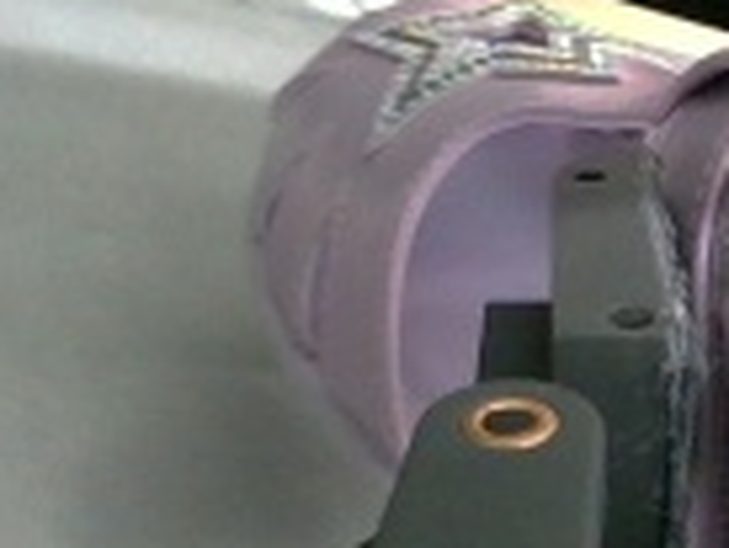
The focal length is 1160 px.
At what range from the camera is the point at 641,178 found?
0.348 feet

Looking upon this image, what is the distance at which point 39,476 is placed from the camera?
0.587ft

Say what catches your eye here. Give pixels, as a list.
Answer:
- strap [726,321]

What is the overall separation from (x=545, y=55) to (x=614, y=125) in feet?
0.07

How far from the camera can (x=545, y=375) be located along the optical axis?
8.5cm

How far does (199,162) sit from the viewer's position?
0.817 ft

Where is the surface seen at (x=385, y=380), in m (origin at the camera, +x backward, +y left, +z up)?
(-0.133, -0.003, -0.012)

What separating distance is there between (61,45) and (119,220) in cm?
5.6

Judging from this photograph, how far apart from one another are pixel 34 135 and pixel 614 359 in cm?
17.8

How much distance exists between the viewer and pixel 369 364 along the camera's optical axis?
0.443 ft

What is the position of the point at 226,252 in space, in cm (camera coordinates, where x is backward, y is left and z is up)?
(-23.2, 2.5, 0.5)

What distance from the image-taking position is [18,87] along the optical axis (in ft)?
0.80

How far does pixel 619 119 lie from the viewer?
0.458 ft

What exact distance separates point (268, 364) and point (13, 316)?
0.04 m

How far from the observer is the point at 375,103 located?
161mm
